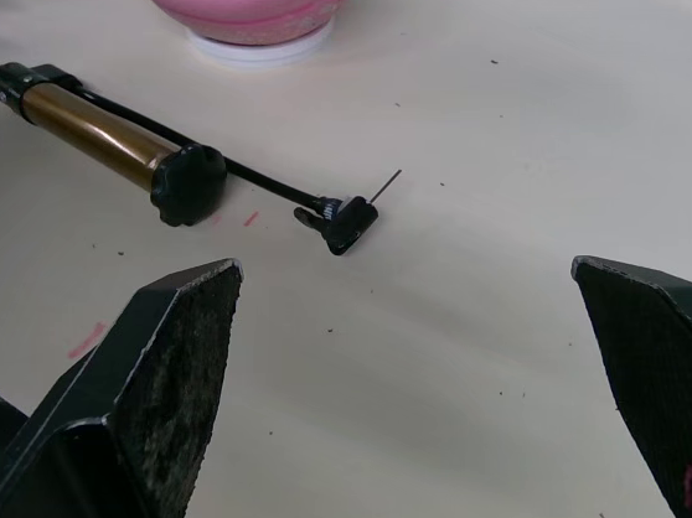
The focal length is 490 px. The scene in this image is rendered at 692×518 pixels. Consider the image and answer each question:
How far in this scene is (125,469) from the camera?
0.195 ft

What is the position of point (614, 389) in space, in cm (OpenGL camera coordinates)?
(5.0, -2.4, -8.8)

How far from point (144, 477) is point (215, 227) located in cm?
21.0

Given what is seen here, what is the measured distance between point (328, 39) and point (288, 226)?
194 mm

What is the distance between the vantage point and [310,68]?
0.351m

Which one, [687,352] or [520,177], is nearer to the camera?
[687,352]

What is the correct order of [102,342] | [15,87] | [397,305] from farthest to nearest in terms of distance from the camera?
1. [15,87]
2. [397,305]
3. [102,342]

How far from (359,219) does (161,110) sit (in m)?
0.168

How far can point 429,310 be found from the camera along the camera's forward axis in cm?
23.0

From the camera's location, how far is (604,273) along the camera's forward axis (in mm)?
90

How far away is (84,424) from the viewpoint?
0.056m

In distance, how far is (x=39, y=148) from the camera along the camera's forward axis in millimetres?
300

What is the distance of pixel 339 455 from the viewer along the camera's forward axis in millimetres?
189

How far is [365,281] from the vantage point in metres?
0.241

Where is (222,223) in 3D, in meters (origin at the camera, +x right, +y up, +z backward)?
(-0.067, 0.020, -0.264)

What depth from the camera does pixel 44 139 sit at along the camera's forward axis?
304 mm

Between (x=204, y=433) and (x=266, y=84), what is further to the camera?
(x=266, y=84)

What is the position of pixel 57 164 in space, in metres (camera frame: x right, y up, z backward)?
(-0.174, 0.057, -0.292)

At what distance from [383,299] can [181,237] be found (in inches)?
4.43

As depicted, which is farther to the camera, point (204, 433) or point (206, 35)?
point (206, 35)

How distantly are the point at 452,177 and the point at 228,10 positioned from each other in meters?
0.180

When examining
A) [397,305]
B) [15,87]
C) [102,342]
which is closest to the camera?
[102,342]
